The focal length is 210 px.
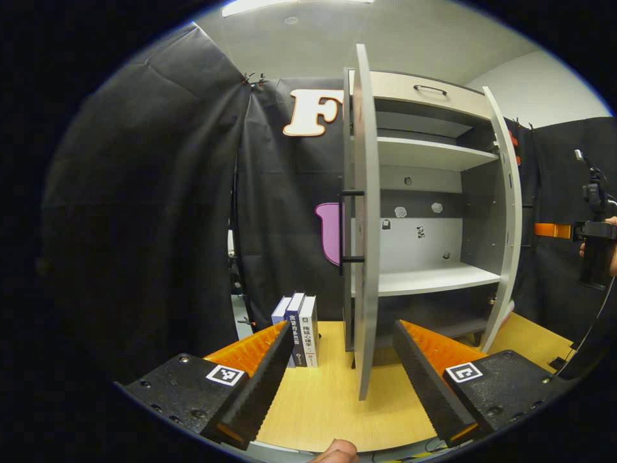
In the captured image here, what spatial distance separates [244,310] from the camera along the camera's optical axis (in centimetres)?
87.1

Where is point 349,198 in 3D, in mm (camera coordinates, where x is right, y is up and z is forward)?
(95, 88, 465)

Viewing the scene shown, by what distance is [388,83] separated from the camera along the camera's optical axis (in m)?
0.43

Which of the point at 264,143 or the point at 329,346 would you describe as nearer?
the point at 329,346

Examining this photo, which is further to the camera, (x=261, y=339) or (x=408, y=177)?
(x=408, y=177)

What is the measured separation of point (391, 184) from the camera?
710mm

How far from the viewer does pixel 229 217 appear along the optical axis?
80.7 centimetres

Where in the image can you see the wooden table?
(330, 411)

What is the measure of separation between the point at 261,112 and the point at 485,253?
3.721ft

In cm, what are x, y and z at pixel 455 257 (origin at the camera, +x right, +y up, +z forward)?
(59.4, -12.2, 67.7)

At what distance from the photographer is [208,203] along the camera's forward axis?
67.0cm

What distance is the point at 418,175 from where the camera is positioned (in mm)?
686

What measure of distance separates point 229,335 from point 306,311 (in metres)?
0.43

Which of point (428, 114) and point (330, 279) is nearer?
point (428, 114)

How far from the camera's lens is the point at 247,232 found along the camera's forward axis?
817 mm

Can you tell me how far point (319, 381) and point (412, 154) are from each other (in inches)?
34.31

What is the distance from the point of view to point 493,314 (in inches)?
15.84

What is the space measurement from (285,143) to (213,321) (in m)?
0.87
